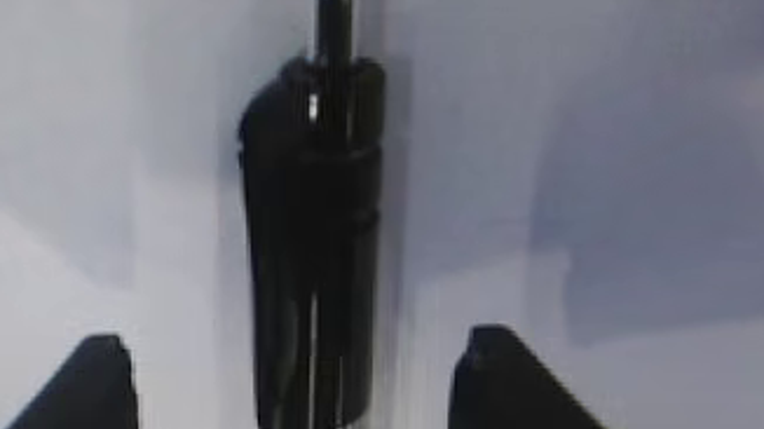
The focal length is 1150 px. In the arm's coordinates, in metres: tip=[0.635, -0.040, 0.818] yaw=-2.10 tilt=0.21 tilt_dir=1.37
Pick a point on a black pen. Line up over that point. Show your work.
Black pen: at (317, 380)
Where the gripper would land: (299, 311)
Gap right in the image ≈ 0.003 m
Gap up in the image ≈ -0.009 m
Image right, in the arm's axes = (cos(yaw), sin(yaw)) = (cos(-2.10), sin(-2.10)) = (-0.505, -0.863)
Image up, in the arm's axes = (-sin(yaw), cos(yaw)) = (0.863, -0.505)
Move = gap right × image right + gap up × image up = 0.003 × (-0.505, -0.863) + (-0.009) × (0.863, -0.505) = (-0.009, 0.002) m
Target = tip + move = (0.635, -0.040) + (-0.009, 0.002) = (0.626, -0.038) m
Length of the move = √((-0.009)² + 0.002²) = 0.009 m
Already lined up (within 0.02 m)? 0.009 < 0.02, so yes
